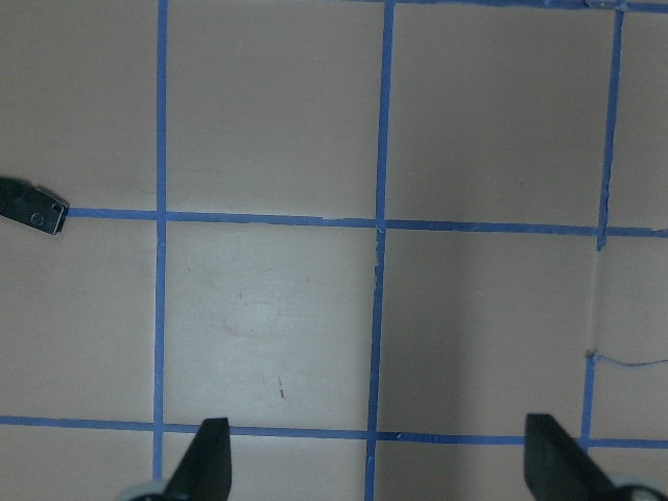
Operator: Where along the depth axis is the point at column 443, row 374, counting from the camera? No need to be exact. Write numbers in words.
Robot: Five hundred forty-one millimetres.
Operator: How much distance separates the camera from the point at column 374, row 360? No need to be exact. Write numbers in words.
Robot: Five hundred forty millimetres.
Operator: Give the depth of the point at column 199, row 302 relative to the camera. No need to be exact. Write numbers in words.
Robot: Five hundred thirty-seven millimetres.
Operator: what is distance of the point at column 25, row 460 to the camera
No need to be exact. Write numbers in words.
Robot: Five hundred fifty millimetres.
Operator: Tell me how far into the scene the point at column 3, row 68 sits, measured from the camera. No need to be exact. Write numbers in words.
Robot: Five hundred nineteen millimetres.
Operator: I need the actual distance from the point at column 199, row 302 to the point at column 374, row 360, not the on-screen one. No need to be exact. Write numbers in words.
Robot: Two hundred four millimetres.
Operator: Distance from camera to the point at column 623, row 87: does it exceed 300 millimetres? Yes or no?
Robot: Yes.
Operator: Tell me how far into the scene the point at column 188, row 353 sits, measured from the camera. No need to be exact. Write numbers in words.
Robot: Five hundred forty-one millimetres.
